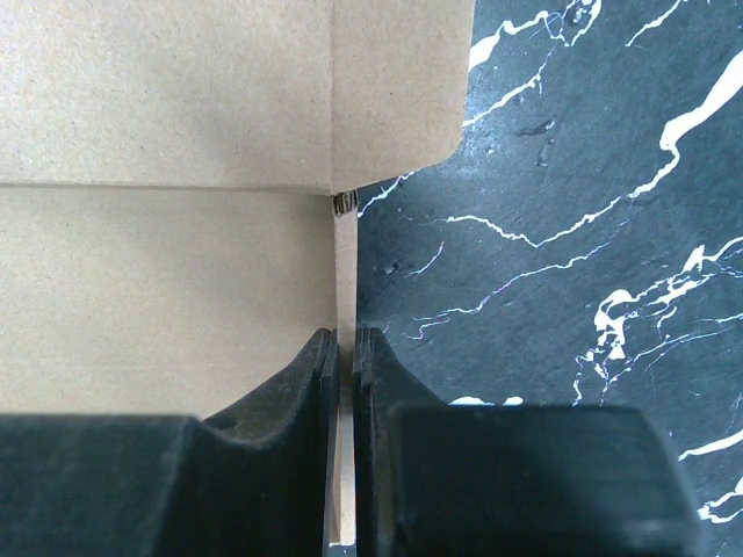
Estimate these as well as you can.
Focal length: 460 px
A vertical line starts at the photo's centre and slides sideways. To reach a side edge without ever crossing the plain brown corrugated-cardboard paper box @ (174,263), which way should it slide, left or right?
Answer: right
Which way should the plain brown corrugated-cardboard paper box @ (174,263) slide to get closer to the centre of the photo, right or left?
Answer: right
